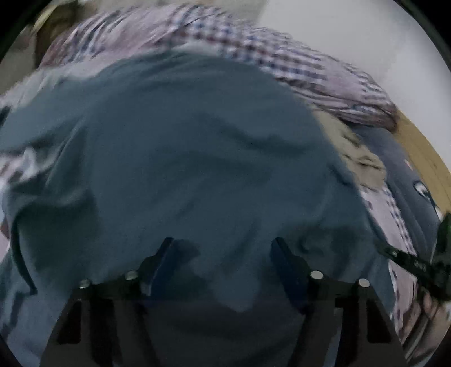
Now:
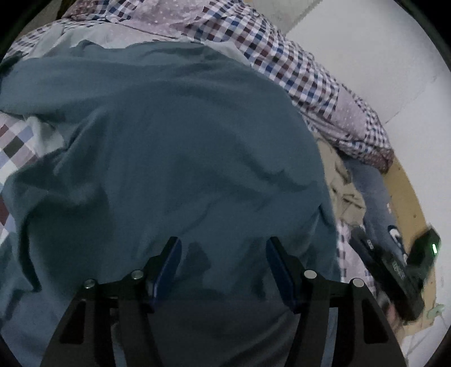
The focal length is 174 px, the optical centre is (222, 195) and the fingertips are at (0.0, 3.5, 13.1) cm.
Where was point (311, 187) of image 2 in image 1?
[310, 146]
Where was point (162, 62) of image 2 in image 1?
[129, 71]
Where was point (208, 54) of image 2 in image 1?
[176, 54]
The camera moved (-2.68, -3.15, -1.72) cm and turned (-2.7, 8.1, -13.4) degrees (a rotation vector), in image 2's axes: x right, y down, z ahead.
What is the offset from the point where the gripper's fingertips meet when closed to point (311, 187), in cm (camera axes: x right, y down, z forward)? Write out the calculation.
In image 1: (310, 146)
Lens distortion: large, but it mostly cancels out here
Without the rotation = (310, 146) rotated by (2.7, -8.1, 13.4) degrees = (291, 158)
Parallax in y = 158 − 187 = -29 px
Pixels from centre = 158 − 195 = -37 px
Depth = (focal length × move down − pixels from centre × move ahead) / parallax = (174 × (-3.15) − (-37) × (-1.72)) / (-29) = (-548.1 − 63.64) / (-29) = -611.74 / (-29) = 21.1 cm
Right of the camera ≈ 11.9 cm
Down from the camera ≈ -1.1 cm
Offset = (right, down, depth) − fingertips = (11.9, -1.1, 21.1) − (0.0, 3.5, 13.1) = (11.9, -4.6, 8.0) cm
Is that point where the fingertips would close? no
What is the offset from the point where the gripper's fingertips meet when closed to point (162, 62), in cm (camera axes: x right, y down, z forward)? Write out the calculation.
In image 1: (129, 71)
Lens distortion: too large to triangulate
Depth ≈ 14.3 cm
Right of the camera ≈ -6.6 cm
Down from the camera ≈ -14.8 cm
Offset = (right, down, depth) − fingertips = (-6.6, -14.8, 14.3) − (0.0, 3.5, 13.1) = (-6.6, -18.3, 1.2) cm
Is that point where the fingertips would close? no
